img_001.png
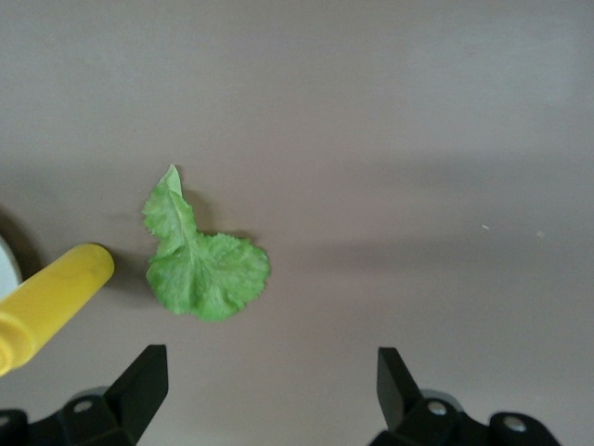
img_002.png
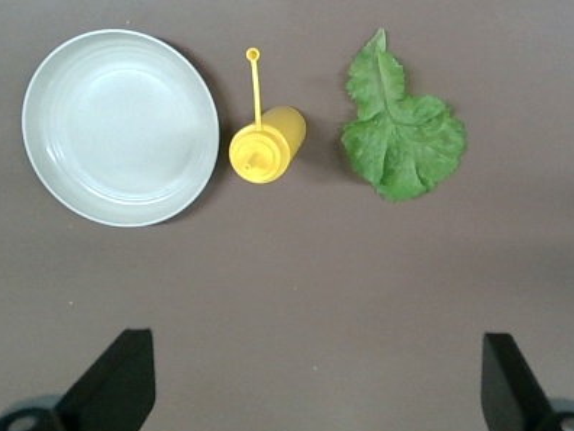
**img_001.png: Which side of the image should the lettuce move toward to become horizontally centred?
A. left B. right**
B.

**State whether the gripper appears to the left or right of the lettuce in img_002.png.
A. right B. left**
B.

